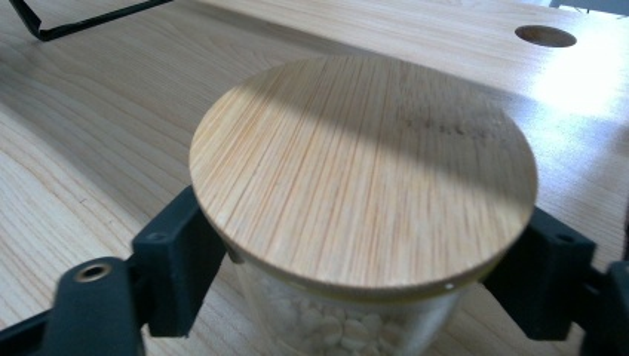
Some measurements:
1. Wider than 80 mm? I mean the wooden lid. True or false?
false
